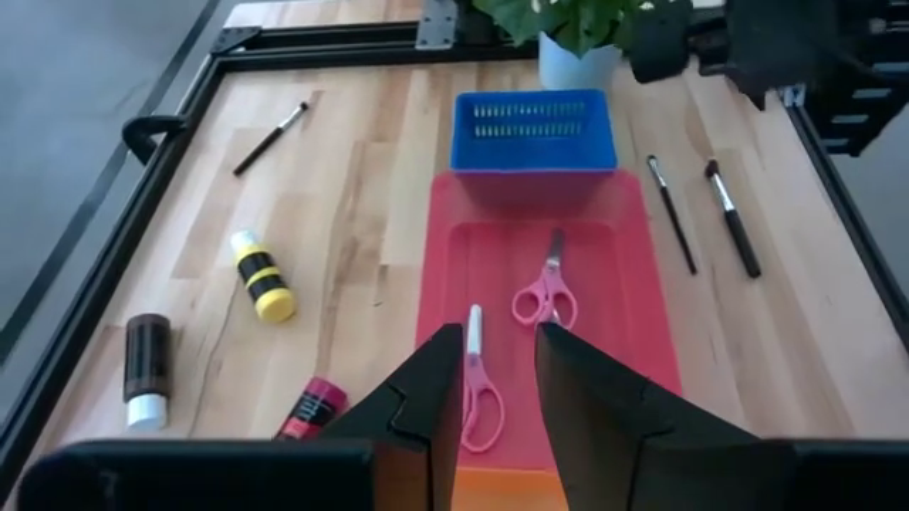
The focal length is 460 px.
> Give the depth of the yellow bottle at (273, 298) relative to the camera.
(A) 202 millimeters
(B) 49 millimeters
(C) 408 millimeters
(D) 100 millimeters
C
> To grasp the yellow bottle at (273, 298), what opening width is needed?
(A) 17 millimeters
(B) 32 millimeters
B
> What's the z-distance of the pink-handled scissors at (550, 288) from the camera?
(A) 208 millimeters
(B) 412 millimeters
B
